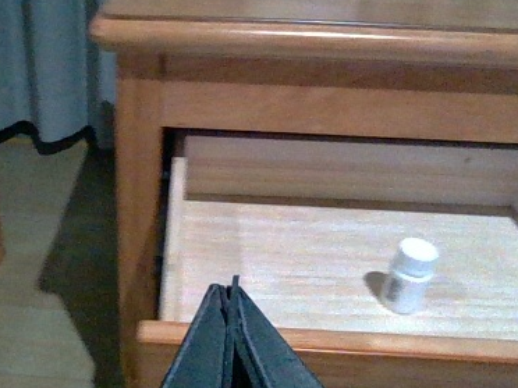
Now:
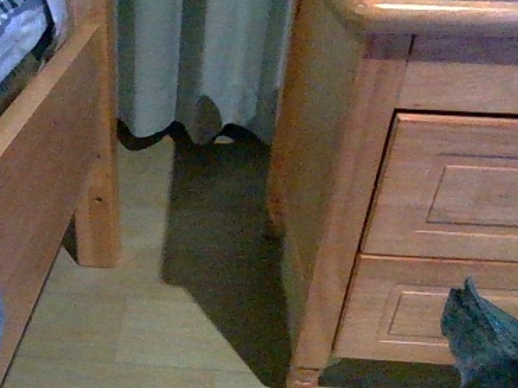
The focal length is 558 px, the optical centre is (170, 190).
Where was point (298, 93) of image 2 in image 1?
hidden
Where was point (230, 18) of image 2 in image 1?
hidden
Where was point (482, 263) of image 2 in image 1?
hidden
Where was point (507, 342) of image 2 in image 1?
on the gripper
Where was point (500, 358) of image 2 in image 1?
on the gripper
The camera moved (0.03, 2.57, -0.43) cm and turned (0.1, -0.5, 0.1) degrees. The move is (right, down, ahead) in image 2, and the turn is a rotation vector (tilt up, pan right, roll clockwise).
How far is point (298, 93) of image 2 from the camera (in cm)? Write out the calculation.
Match in image 1: hidden, so can't triangulate
Estimated depth ≈ 69.8 cm
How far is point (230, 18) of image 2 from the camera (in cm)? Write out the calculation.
Match in image 1: hidden, so can't triangulate
Estimated depth ≈ 101.5 cm
